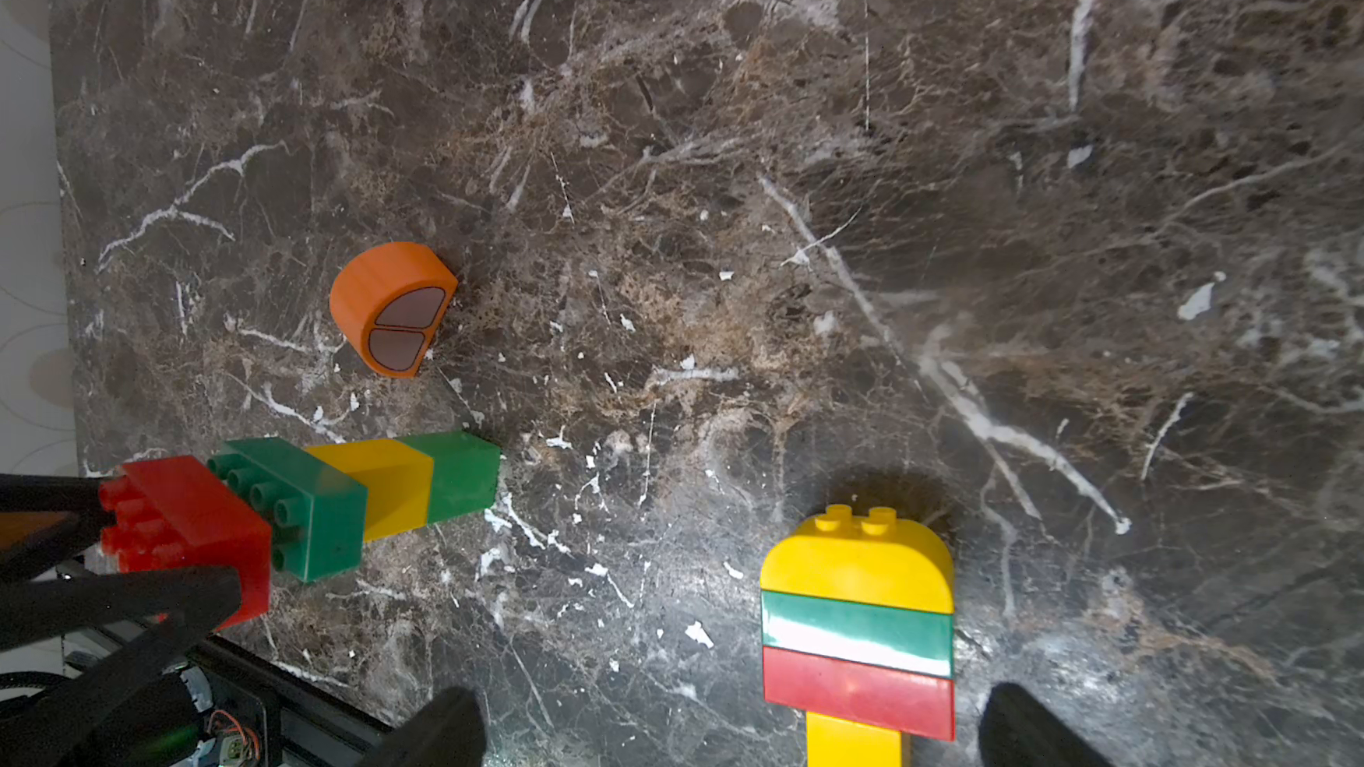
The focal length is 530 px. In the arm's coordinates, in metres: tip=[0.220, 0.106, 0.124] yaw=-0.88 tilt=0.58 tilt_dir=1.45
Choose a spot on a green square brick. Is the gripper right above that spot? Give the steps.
Green square brick: at (305, 497)
Going straight down, the gripper lands at: (842, 567)
Error right in the picture ≈ -0.176 m
Error up in the picture ≈ 0.017 m
Picture right, in the arm's axes = (cos(yaw), sin(yaw)) = (cos(-0.88), sin(-0.88)) = (0.637, -0.771)
Picture up, in the arm's axes = (-sin(yaw), cos(yaw)) = (0.771, 0.637)
Move = error right × picture right + error up × picture up = -0.176 × (0.637, -0.771) + 0.017 × (0.771, 0.637) = (-0.099, 0.147) m
New position = tip + move = (0.220, 0.106) + (-0.099, 0.147) = (0.121, 0.253) m
Length of the move = √((-0.099)² + 0.147²) = 0.177 m
Lined up (within 0.02 m)? 0.177 ≥ 0.02, so no
